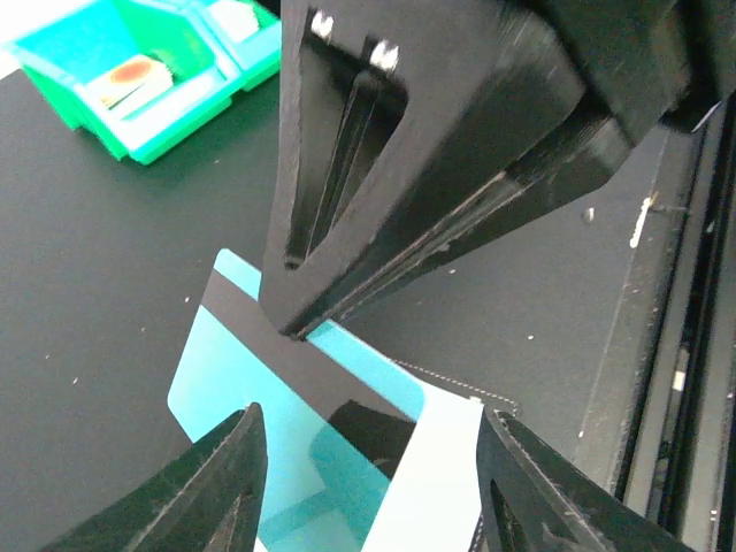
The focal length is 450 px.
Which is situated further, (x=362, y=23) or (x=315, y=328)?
(x=315, y=328)

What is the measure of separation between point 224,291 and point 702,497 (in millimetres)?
208

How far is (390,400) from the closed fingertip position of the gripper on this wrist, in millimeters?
14

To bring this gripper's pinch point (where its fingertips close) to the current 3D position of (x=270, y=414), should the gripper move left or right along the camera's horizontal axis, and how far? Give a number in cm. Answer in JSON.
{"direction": "left", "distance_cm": 2.4}

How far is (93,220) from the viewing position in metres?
0.352

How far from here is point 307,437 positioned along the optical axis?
99 millimetres

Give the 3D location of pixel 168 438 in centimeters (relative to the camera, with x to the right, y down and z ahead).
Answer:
(-10.5, 8.4, 23.6)

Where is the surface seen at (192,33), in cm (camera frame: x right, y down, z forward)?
(-15.0, -20.9, 38.0)

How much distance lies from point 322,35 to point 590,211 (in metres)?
0.249

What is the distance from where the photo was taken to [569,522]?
54 mm

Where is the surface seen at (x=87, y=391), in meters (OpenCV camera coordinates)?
(-0.164, 0.065, 0.260)

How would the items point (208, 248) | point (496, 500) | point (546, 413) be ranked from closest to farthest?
point (496, 500)
point (546, 413)
point (208, 248)

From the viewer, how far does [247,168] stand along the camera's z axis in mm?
361

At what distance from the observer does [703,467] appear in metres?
0.192

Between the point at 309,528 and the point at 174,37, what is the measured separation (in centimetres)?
44.6

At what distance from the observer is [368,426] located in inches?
3.49

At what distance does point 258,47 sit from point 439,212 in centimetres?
39.2

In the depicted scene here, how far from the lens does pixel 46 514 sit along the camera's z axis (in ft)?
0.727

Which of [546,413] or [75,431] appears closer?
[546,413]

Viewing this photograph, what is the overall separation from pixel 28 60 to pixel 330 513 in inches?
17.44

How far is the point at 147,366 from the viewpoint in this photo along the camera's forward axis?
10.41 inches

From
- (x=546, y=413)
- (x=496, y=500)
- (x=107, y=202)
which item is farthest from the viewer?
(x=107, y=202)

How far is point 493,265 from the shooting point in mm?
271

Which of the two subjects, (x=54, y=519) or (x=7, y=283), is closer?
(x=54, y=519)

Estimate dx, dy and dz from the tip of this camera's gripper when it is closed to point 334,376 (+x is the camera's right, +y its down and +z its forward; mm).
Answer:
(-8, -12, 1)

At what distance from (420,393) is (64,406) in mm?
258

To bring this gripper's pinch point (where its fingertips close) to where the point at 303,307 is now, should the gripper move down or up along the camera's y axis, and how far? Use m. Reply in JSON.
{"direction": "up", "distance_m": 0.027}
